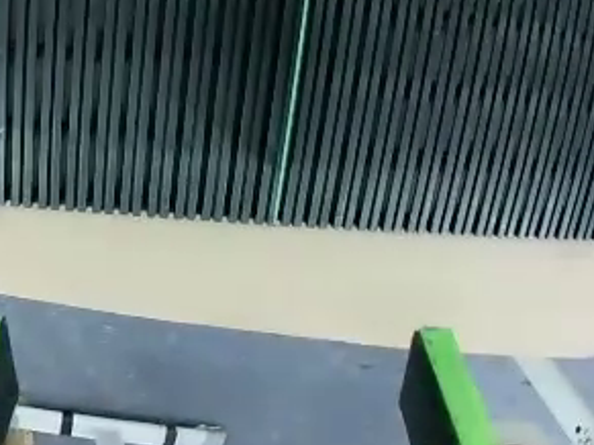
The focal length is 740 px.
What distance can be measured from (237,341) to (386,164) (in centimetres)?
122.1

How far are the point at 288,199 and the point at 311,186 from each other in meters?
0.01

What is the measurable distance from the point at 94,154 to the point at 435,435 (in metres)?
0.32

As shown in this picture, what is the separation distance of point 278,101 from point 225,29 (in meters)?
0.05

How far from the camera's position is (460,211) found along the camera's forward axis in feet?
1.49

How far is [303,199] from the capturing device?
1.418ft

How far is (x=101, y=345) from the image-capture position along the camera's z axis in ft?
5.06

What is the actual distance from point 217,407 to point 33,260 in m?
1.30

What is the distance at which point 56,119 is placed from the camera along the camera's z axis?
0.38 meters

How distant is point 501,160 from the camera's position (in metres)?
0.45

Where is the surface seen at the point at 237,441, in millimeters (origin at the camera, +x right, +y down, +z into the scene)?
(-133, 538, 1730)

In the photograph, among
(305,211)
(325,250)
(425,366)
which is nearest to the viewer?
(425,366)

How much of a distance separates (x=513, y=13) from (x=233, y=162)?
0.19 m

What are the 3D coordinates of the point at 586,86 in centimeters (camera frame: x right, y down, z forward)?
(18.7, -8.1, 43.7)

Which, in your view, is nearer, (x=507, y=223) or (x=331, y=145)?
(x=331, y=145)

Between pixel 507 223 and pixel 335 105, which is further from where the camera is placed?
pixel 507 223

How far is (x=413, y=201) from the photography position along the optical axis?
0.45 metres

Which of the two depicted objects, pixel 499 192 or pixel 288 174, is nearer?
pixel 288 174

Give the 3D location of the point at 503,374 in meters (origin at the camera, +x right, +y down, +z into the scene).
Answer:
(0.526, 0.390, 1.786)

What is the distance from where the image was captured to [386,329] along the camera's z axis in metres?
0.51

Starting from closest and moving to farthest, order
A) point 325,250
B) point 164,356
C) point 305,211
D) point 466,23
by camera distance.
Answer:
point 466,23 → point 305,211 → point 325,250 → point 164,356

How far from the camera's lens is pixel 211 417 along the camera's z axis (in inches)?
66.30

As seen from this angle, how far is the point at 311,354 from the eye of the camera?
164.9 centimetres
